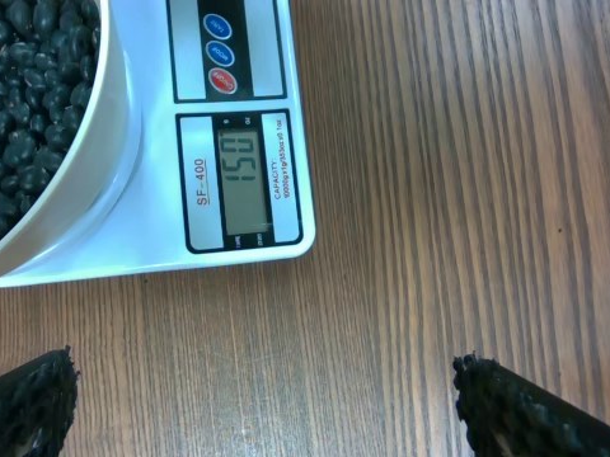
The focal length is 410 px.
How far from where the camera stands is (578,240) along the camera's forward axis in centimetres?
23.1

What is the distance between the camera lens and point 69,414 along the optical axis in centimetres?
9.1

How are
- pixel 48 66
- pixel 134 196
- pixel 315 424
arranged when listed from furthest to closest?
pixel 315 424, pixel 134 196, pixel 48 66

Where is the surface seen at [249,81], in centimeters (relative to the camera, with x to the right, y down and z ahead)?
(-2.8, -7.3, 20.5)

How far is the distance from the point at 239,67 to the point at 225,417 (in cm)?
17.6

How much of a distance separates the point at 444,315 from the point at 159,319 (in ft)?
0.485

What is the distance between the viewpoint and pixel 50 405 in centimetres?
8.2

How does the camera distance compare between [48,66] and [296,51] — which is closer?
[48,66]

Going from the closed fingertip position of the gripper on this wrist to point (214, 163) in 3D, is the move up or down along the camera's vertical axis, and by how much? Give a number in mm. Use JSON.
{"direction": "up", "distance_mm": 66}

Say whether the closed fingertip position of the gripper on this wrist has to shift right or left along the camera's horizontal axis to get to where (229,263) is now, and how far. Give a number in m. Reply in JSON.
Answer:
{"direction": "left", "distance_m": 0.029}

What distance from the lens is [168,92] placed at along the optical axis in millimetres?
196

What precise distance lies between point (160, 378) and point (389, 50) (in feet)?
0.703

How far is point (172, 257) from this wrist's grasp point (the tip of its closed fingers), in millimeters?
110

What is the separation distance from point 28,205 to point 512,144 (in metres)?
0.237

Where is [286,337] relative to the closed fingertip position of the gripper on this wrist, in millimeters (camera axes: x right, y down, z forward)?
(-2, 22, 117)

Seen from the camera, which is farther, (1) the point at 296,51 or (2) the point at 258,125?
(1) the point at 296,51

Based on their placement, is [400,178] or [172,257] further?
[400,178]

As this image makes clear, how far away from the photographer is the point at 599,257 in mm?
231

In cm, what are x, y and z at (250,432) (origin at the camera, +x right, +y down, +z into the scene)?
(-2.8, 10.3, 20.6)

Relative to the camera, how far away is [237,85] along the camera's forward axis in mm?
203

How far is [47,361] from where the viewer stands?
3.24 inches

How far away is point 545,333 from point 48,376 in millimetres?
231

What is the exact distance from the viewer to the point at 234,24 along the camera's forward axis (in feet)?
0.678

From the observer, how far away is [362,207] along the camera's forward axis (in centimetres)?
22.2

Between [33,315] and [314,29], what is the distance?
0.214m

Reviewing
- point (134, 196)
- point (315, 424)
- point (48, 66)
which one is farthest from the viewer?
point (315, 424)

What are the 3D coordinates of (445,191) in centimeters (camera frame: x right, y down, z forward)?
(7.5, -2.0, 22.7)
